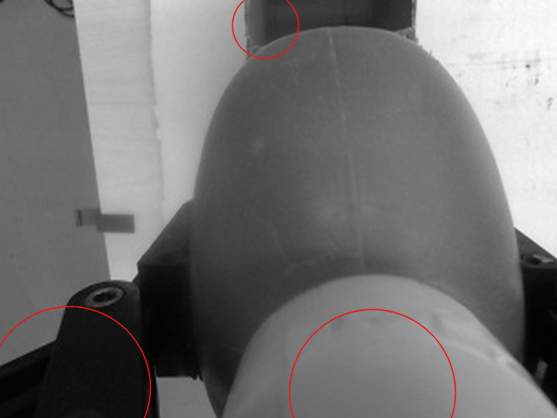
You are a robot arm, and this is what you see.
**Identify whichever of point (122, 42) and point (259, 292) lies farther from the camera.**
point (122, 42)

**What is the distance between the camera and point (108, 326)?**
6.7 cm

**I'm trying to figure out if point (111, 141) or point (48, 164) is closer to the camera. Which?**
point (111, 141)

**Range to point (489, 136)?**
38.5 cm

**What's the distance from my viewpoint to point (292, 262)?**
6.6 cm

